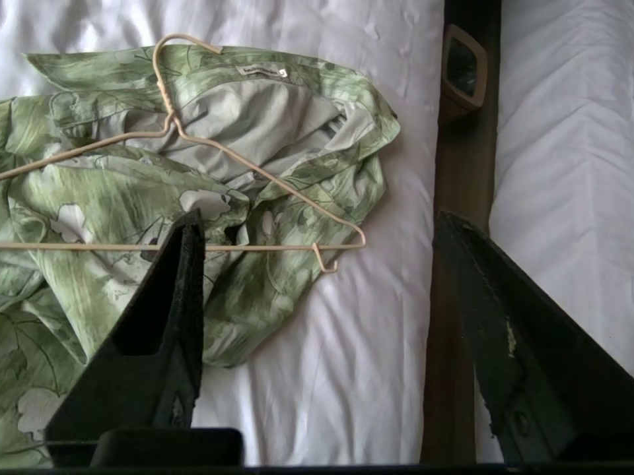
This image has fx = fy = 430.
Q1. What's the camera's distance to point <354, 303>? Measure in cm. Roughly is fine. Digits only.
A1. 46

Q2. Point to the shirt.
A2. <88, 192>

